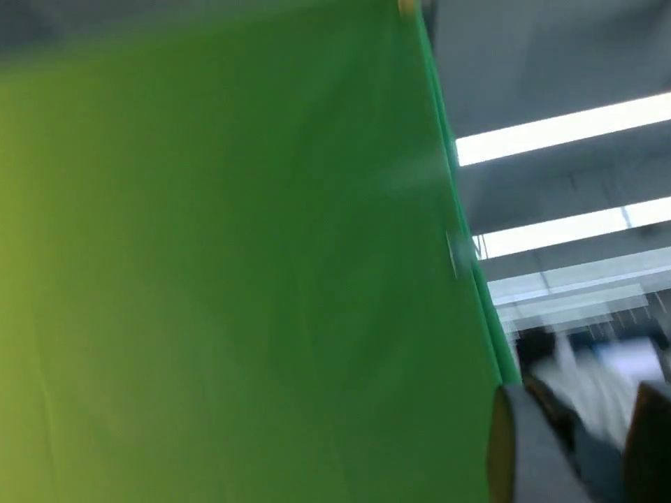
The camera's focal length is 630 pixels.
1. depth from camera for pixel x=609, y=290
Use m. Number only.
4.26
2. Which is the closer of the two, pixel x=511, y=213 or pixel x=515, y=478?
pixel x=515, y=478
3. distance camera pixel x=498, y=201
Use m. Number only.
4.38
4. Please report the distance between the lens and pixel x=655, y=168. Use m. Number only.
4.24
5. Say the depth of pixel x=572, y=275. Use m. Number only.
4.41
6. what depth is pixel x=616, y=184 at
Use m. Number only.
4.28
